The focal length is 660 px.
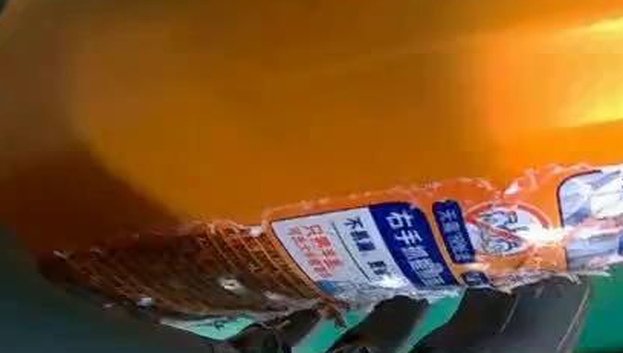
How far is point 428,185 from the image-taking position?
103 mm

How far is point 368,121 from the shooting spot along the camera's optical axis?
101 millimetres

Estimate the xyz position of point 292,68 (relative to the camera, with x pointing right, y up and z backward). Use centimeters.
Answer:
(-0.2, 1.6, -10.3)

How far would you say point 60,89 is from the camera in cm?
11.4

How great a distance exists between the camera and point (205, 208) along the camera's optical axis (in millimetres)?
114

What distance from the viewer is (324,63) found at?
10.1cm

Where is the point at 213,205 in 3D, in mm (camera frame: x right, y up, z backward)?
(-16, -5, -113)

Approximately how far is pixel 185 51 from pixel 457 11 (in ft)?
0.141

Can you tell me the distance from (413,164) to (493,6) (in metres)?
0.026

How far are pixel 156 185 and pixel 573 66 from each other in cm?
6.9

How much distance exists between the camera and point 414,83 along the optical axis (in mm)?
97

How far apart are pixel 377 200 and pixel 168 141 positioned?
1.36 inches

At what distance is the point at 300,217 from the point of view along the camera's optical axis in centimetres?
11.1

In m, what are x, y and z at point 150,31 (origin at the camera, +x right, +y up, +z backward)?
(-0.025, 0.023, -0.111)

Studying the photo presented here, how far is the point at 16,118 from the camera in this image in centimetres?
11.7

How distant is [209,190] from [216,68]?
20 mm

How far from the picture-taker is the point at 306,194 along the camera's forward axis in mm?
109

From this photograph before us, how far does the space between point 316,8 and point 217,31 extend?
0.016 m
